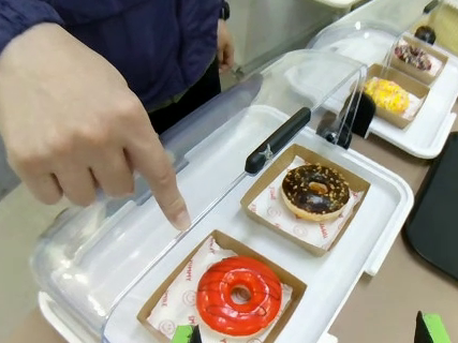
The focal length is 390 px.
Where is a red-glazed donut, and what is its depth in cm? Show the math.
Position in the image: (239, 272)
Edges: (197, 296), (281, 296)
Size in the image = 281 − 197 = 84 px
True size ≈ 9.0 cm
Depth = focal length × true size / size in the image = 390 × 9.0 / 84 = 41.8 cm
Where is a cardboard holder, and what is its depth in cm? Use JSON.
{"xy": [225, 240], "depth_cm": 45.5}
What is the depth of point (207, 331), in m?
0.41
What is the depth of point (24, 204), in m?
1.51
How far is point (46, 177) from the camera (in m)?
0.21
